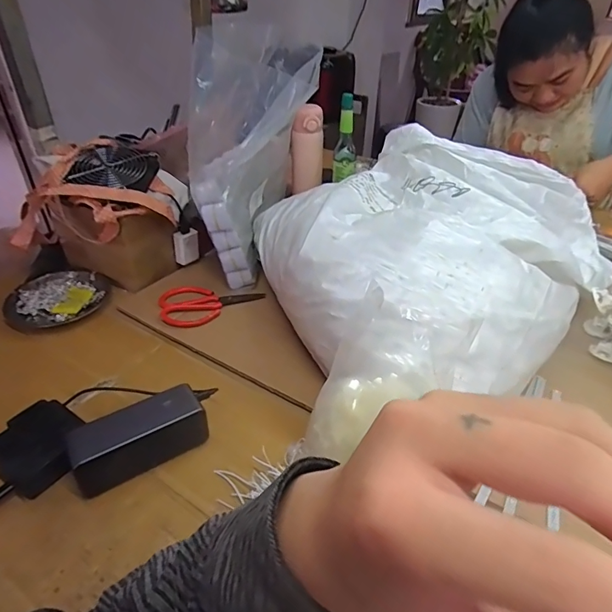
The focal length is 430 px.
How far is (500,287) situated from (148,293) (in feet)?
1.686

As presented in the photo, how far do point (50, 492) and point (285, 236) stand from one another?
40.7cm

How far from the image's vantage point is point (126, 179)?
2.249 ft

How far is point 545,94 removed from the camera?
102.8 centimetres

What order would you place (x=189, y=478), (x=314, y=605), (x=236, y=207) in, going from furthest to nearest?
(x=236, y=207) → (x=189, y=478) → (x=314, y=605)

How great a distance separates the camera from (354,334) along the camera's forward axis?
1.449 ft

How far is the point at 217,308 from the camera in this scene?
67.7 centimetres

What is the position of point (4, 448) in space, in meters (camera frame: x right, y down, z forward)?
(-0.306, 0.145, 0.436)

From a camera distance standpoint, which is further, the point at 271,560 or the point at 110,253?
the point at 110,253

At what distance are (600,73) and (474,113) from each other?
0.299 metres

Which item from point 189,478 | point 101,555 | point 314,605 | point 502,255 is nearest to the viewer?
point 314,605

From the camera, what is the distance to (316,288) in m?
0.513

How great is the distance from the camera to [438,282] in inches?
18.68

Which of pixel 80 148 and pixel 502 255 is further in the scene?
pixel 80 148

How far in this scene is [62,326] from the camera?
2.074 feet

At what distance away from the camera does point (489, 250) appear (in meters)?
0.503

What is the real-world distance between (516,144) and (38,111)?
109.0 cm

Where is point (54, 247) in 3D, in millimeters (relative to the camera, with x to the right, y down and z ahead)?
(-451, -105, 771)

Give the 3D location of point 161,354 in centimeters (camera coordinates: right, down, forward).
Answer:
(-20.5, 6.9, 61.0)

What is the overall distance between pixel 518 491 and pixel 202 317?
0.586 metres

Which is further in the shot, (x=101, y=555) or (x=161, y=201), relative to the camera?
(x=161, y=201)

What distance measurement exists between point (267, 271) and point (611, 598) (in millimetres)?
594

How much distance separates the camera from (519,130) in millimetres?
1140
